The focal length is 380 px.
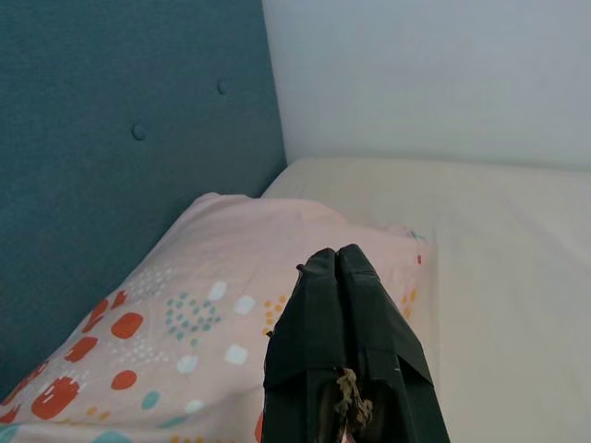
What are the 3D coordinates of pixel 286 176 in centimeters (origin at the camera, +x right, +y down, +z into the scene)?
(-2.3, -9.1, 84.9)

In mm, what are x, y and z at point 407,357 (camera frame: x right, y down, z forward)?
(20, 25, 68)

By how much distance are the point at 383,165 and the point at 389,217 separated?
186mm

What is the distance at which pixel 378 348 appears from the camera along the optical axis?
66mm

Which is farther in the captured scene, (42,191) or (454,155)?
(454,155)

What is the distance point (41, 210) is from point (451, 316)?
496 mm

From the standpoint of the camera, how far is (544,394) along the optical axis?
394 mm

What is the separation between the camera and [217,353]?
32.7 cm

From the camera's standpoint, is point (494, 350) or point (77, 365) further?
point (494, 350)

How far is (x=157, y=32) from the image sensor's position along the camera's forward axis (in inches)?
19.73

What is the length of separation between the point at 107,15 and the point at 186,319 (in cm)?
35.8

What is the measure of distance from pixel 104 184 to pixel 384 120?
1.927 ft

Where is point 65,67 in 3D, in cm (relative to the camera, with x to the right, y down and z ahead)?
(-24.3, -15.6, 38.9)

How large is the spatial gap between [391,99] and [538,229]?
381mm

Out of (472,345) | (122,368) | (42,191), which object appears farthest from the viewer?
(472,345)

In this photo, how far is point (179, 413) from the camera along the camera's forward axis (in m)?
0.285

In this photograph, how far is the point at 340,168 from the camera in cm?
84.5

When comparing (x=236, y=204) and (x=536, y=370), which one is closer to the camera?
(x=536, y=370)

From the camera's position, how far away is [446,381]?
0.420 m

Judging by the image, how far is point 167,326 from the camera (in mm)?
351

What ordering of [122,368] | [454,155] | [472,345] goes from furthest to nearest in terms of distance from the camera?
[454,155] → [472,345] → [122,368]

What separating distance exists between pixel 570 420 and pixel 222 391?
34.4 centimetres

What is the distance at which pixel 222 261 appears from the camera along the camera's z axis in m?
0.418
